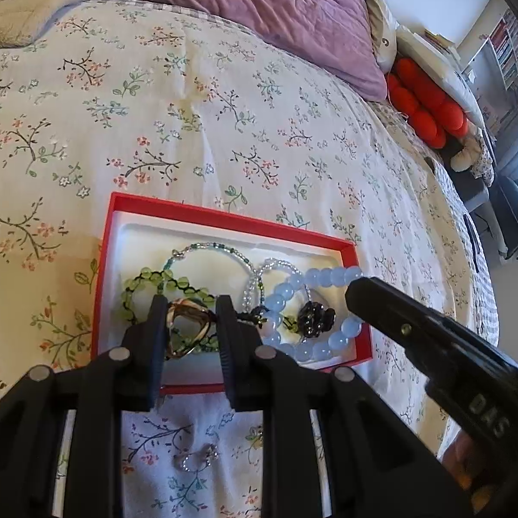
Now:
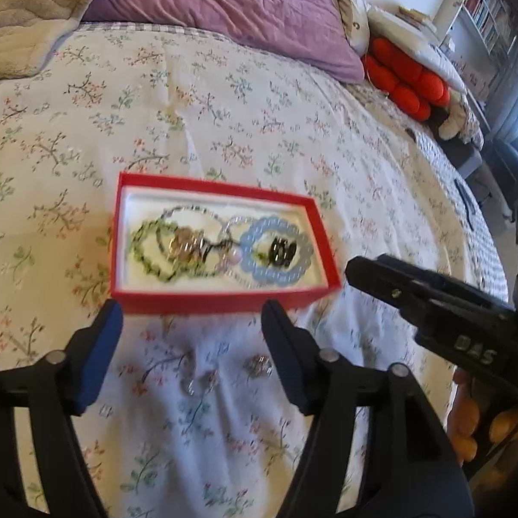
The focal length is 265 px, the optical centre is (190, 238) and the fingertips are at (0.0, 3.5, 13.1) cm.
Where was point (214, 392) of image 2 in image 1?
[211, 466]
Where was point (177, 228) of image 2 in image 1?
[186, 288]
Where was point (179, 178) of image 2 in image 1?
[192, 206]
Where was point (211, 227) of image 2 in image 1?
[230, 273]
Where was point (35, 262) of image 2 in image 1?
out of view
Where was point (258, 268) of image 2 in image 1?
[286, 344]
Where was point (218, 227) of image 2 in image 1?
[240, 274]
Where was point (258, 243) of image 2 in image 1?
[286, 308]
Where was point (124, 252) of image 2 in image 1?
[112, 305]
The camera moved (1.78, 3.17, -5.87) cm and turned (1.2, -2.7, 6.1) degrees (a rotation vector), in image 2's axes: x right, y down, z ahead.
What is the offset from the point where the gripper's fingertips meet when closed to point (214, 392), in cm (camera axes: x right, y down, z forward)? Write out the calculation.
Same point in image 1: (211, 466)
Lens distortion: too large to triangulate
Depth by eye ≈ 18.0 cm
Right of the camera ≈ 1.9 cm
Down from the camera ≈ 12.0 cm
From the fingertips = (right, down, depth) - fingertips = (1.9, 12.0, 18.0) - (0.0, 3.5, 13.1) = (1.9, 8.5, 4.9) cm
Between the fingers? no
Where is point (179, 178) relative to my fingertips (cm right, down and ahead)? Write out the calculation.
Same point in image 1: (192, 206)
Lens distortion: small
Corrected for the turn = (192, 206) rotated by (-1.2, 2.7, -6.1) degrees = (201, 211)
Parallax in y = 211 - 178 = 33 px
Pixels from centre = 211 - 238 = -27 px
Depth = (focal length * move down - pixels from centre * move ahead) / parallax = (265 * 3.17 - (-27) * (-5.87)) / 33 = (840.05 - 158.49) / 33 = 681.56 / 33 = 20.7 cm
Right of the camera = (x - centre x) * depth / focal length = (179 - 190) * 20.7 / 265 = -0.9 cm
Down from the camera = (y - centre y) * depth / focal length = (178 - 238) * 20.7 / 265 = -4.7 cm
From the fingertips = (right, down, depth) - fingertips = (-0.9, -4.7, 20.7) - (0.0, 3.5, 13.1) = (-0.9, -8.2, 7.6) cm
Between the fingers? no
